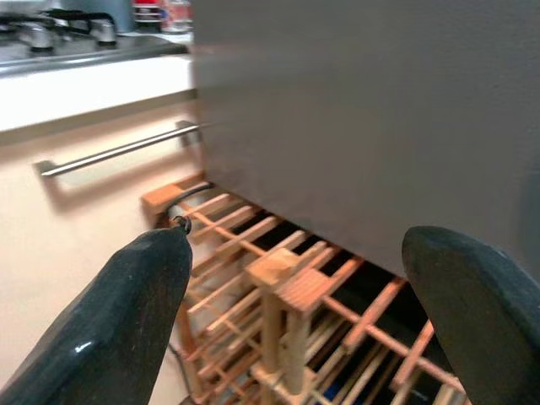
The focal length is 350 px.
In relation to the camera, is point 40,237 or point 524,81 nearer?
point 524,81

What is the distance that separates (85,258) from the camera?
17.47 inches

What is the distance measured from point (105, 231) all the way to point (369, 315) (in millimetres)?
345

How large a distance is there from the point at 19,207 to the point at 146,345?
0.384 metres

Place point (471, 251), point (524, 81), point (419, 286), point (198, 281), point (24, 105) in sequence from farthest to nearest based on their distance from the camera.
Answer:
point (198, 281), point (24, 105), point (524, 81), point (419, 286), point (471, 251)

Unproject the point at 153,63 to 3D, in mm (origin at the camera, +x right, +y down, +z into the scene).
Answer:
(-148, -170, 421)

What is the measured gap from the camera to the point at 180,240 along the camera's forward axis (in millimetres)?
93

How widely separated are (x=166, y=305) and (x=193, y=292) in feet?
1.698

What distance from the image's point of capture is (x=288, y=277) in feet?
1.111

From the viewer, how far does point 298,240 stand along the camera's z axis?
39.3 cm

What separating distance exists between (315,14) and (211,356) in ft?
2.079

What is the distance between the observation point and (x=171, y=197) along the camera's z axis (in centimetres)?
46.8

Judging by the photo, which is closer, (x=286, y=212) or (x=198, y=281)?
(x=286, y=212)

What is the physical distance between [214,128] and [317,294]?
246 millimetres

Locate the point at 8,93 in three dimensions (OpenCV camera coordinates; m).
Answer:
(-0.244, -0.100, 0.314)

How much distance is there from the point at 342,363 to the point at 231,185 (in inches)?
11.16

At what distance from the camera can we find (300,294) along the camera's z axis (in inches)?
12.65

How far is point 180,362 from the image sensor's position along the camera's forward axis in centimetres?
69.4

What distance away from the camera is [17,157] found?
34.4 centimetres

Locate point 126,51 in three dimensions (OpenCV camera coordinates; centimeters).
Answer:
(-18.7, -18.9, 43.1)

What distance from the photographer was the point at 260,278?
0.337 meters

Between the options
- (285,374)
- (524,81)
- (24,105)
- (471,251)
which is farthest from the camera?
(285,374)

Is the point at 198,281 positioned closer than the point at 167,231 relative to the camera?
No
